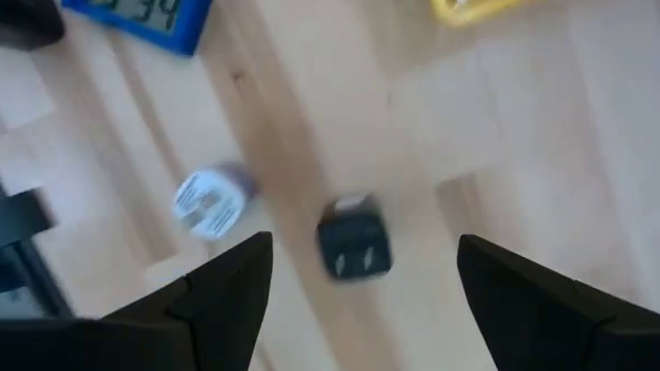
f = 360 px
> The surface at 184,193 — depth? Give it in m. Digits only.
0.169
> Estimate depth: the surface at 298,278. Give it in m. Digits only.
0.211
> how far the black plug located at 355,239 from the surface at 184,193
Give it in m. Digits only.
0.082
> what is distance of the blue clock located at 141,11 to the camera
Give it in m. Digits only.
0.176
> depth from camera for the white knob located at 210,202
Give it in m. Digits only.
0.167
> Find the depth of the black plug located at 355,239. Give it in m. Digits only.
0.162
